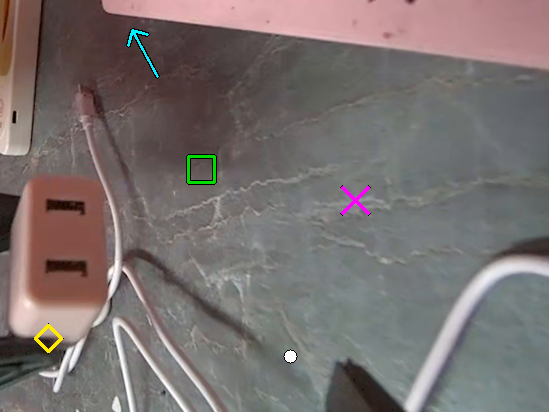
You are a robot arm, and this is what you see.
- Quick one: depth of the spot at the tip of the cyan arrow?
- 27.5 cm
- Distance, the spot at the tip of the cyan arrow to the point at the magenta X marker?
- 15.5 cm
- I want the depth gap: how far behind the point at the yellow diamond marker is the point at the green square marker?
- 8.5 cm
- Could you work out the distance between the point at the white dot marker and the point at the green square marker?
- 8.0 cm
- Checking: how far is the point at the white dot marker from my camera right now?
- 21.9 cm
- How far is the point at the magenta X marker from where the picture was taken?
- 19.6 cm
